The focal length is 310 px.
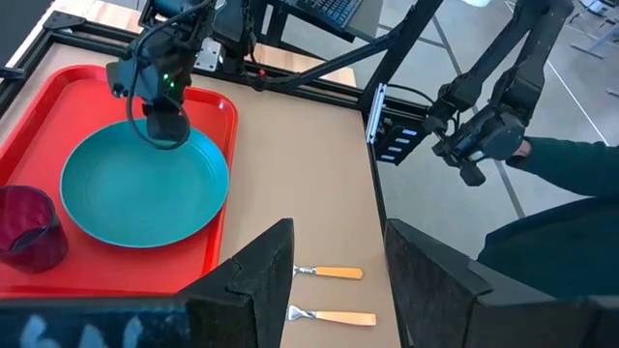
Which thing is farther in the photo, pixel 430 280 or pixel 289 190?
pixel 289 190

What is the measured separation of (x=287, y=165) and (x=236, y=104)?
19.1 cm

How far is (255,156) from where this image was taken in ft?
2.167

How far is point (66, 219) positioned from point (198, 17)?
1.200ft

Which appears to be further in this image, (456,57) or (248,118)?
(456,57)

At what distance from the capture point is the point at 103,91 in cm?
61.8

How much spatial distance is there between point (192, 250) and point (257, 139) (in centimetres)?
27.7

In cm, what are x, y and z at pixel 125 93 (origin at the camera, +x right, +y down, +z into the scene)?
(-26.7, -12.0, 44.4)

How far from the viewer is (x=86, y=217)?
46.0 centimetres

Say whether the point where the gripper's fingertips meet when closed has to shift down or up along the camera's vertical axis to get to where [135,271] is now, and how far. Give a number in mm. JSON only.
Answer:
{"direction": "down", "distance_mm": 124}

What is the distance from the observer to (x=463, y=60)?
3.171m

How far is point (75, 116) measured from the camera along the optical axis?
1.874ft

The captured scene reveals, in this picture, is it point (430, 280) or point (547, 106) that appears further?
point (547, 106)

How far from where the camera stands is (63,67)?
0.619 m

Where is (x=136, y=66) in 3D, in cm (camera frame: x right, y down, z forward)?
(-22.5, -14.2, 39.8)

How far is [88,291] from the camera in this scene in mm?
437

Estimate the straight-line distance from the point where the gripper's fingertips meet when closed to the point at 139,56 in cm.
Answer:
40.0

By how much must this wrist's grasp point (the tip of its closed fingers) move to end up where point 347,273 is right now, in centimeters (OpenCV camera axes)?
(5.6, 15.9, 47.2)

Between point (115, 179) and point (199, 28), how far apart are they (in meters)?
0.288

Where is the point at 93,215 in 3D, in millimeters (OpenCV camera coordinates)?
(-330, 57, 468)

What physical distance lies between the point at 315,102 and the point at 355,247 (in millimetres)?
392

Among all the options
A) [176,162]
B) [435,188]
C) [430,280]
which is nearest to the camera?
[430,280]

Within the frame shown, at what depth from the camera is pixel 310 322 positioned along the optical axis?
0.520 m

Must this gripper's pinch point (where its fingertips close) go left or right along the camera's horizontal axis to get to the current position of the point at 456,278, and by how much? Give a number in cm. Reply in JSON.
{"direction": "right", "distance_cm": 1.9}

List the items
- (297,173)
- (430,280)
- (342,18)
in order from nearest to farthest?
(430,280) < (297,173) < (342,18)

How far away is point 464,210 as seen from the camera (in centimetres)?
220.1

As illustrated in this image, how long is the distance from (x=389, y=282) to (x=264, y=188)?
0.305 metres
